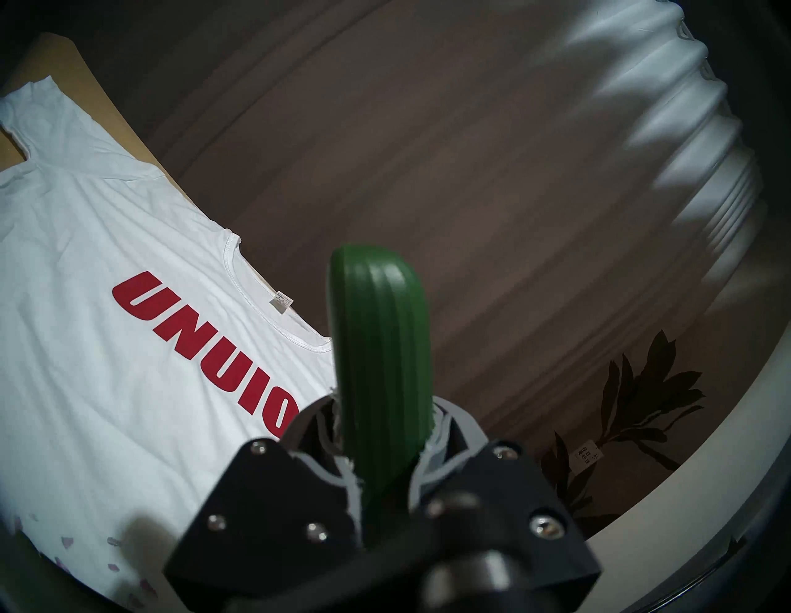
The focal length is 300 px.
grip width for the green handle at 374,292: 2.8 centimeters.
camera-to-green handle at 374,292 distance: 8.1 centimeters.
